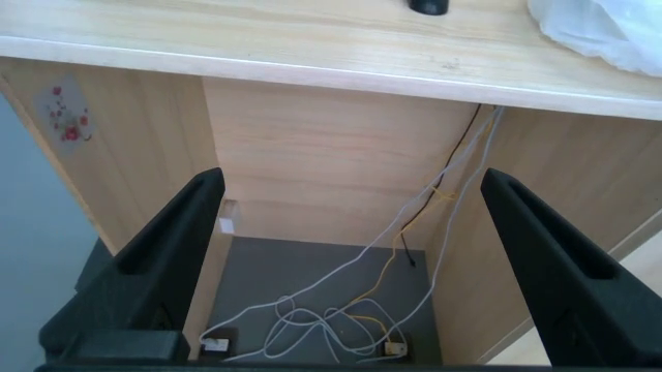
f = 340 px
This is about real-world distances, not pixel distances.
distance from the spot at pixel 213,287 to the spot at pixel 237,276?
=> about 103 millimeters
what depth is the spot at pixel 143,176 at
=> about 615 millimeters
Any idea how far the spot at pixel 457,253 is from the spot at pixel 143,176?
=> about 859 millimeters
